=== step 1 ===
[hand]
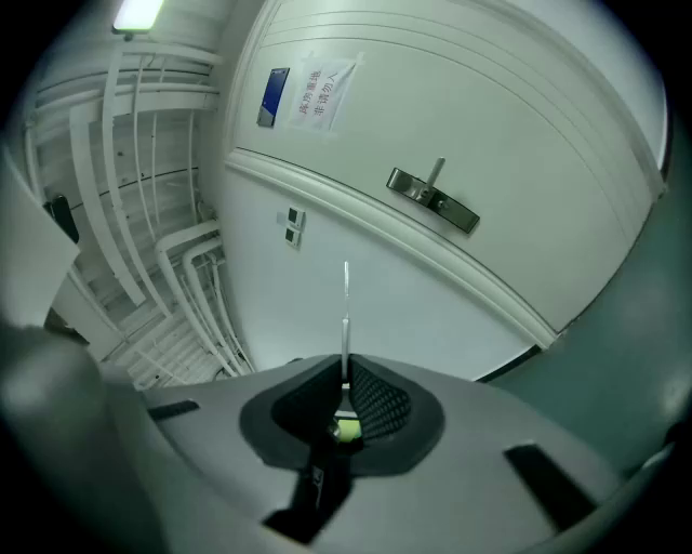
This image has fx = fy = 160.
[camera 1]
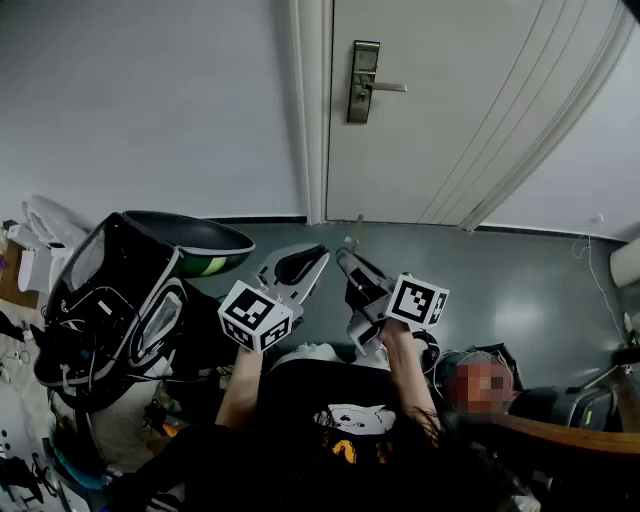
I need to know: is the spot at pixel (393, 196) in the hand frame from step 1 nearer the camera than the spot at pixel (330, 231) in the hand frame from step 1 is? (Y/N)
Y
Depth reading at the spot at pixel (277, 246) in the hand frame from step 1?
Somewhere near 87.8 centimeters.
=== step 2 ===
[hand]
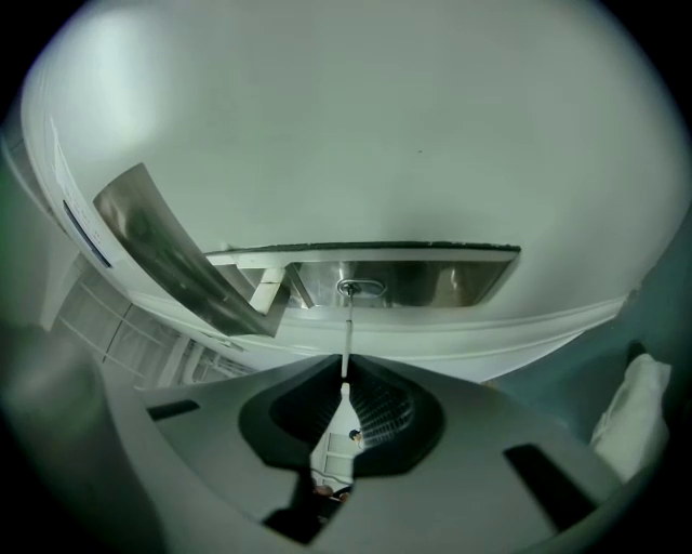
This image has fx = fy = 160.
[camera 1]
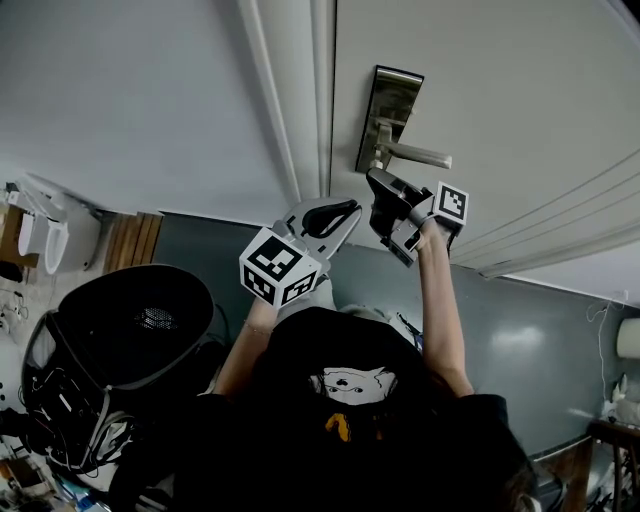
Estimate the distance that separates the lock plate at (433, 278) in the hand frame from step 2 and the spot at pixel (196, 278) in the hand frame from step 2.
About 14.2 centimeters.
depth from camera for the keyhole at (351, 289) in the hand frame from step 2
Somewhere near 12.6 centimeters.
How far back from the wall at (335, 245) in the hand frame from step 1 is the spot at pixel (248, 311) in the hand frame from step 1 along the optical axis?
78.9 centimeters farther.
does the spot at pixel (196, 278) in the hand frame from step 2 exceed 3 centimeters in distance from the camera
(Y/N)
Y
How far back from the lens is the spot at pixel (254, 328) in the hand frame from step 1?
About 166.0 centimeters from the camera.
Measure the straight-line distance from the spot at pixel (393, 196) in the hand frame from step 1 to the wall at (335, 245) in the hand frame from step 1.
I get 31.8 centimeters.
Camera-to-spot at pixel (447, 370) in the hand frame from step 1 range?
That's 80.7 centimeters.
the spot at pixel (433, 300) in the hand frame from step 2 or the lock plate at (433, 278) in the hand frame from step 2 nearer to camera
The lock plate at (433, 278) in the hand frame from step 2 is closer.
